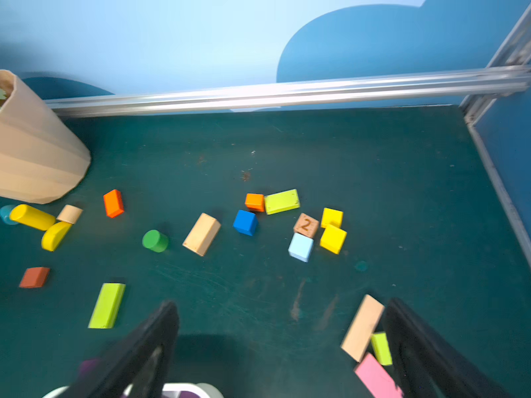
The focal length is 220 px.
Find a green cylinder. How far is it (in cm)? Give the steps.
Location: (155, 241)
Edges: (144, 236), (167, 245)
Size in the image = √((167 − 144)² + (245 − 236)²) = 25 px
Physical size ≈ 4.1 cm
Distance from the camera = focal length × physical size ÷ size in the image = 220 × 4.1 ÷ 25 = 36.1 cm
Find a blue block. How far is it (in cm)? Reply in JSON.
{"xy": [246, 221], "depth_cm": 38.1}
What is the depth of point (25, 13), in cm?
40.7
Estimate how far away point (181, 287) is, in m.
0.373
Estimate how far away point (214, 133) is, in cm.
53.4
